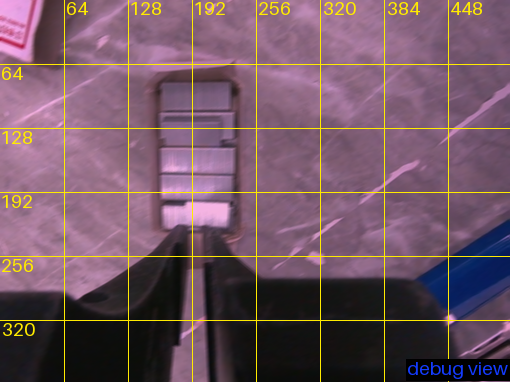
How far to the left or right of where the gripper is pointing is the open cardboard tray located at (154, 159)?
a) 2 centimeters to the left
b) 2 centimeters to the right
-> a
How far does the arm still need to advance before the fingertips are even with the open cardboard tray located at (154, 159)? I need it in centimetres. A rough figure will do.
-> 4 centimeters.
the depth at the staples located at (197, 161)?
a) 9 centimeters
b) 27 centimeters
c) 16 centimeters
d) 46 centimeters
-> c
